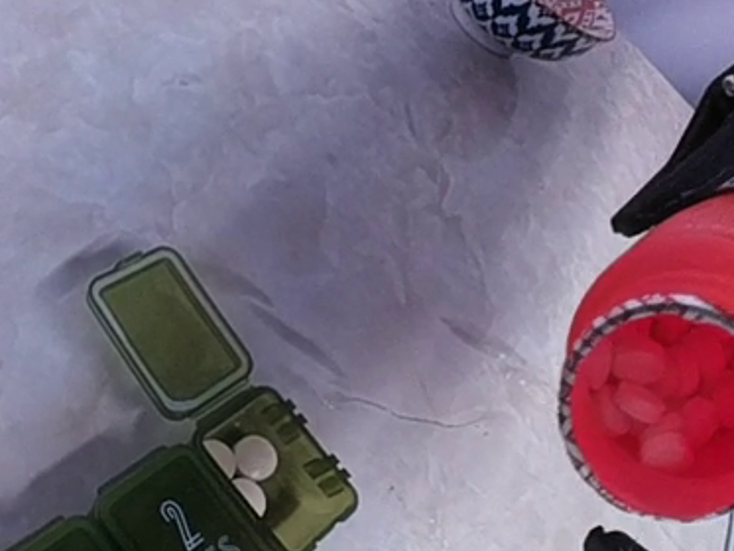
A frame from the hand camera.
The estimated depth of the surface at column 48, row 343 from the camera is 16.4 cm.
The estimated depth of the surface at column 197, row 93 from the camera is 23.8 cm.
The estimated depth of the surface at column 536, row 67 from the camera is 41.3 cm.
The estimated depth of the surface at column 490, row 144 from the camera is 33.1 cm.
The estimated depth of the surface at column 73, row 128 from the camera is 20.1 cm.
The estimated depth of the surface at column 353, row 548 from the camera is 18.6 cm.
